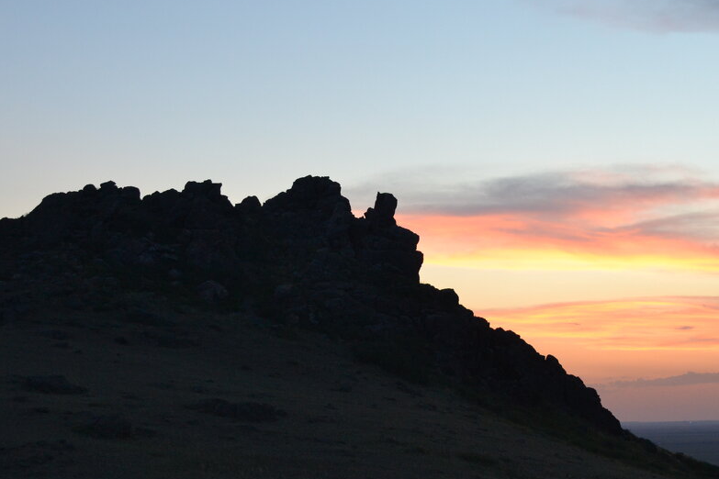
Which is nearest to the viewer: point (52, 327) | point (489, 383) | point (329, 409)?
point (329, 409)

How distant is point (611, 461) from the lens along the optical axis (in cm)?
5598

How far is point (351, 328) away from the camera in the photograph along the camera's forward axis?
6584cm

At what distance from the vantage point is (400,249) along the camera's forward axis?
79.0 meters

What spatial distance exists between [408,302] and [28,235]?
1190 inches

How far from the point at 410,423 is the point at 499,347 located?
24712mm

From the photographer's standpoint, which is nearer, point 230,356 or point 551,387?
point 230,356

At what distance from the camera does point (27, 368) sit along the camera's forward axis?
4659cm

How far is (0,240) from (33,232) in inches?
101

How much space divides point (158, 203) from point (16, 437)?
153 ft

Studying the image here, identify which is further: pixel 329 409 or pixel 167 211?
pixel 167 211

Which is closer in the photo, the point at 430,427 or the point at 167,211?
the point at 430,427

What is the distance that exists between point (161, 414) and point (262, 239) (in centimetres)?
3950

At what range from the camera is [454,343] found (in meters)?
68.5

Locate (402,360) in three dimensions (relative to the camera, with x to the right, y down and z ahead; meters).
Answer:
(2.89, 8.09, 62.41)

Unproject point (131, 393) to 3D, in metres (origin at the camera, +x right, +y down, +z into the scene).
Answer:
(-10.76, 7.26, 43.81)

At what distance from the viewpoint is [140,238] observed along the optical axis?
240 feet

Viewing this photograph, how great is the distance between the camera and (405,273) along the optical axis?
76834mm

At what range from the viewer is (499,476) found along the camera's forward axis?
1588 inches

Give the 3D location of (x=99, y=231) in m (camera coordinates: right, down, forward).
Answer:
(-20.58, -0.61, 72.84)

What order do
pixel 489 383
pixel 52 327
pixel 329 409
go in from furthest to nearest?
pixel 489 383 > pixel 52 327 > pixel 329 409

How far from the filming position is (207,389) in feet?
155

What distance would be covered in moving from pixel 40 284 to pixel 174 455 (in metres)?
32.0
